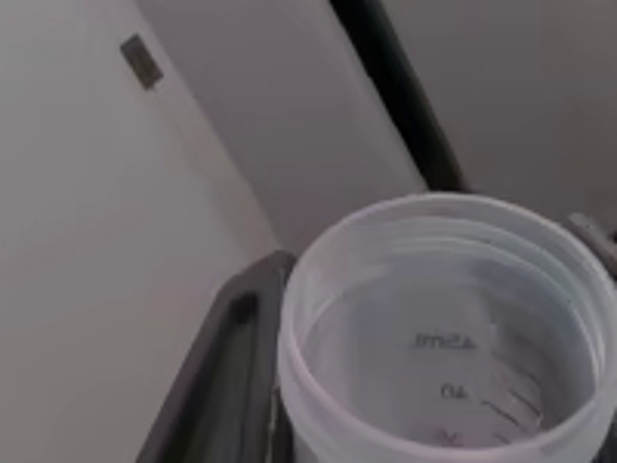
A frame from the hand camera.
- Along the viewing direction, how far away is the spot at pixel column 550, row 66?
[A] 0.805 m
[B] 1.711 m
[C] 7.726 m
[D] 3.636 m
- [B] 1.711 m
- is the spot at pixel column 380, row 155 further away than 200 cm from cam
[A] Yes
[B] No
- [B] No
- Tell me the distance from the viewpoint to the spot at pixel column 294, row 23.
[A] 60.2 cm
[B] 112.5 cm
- [B] 112.5 cm
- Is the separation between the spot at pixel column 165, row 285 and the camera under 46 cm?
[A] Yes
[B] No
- [B] No
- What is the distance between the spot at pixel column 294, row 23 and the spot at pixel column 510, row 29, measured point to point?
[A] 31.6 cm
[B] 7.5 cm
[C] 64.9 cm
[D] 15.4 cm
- [C] 64.9 cm
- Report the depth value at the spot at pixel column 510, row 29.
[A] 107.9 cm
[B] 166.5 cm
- [B] 166.5 cm
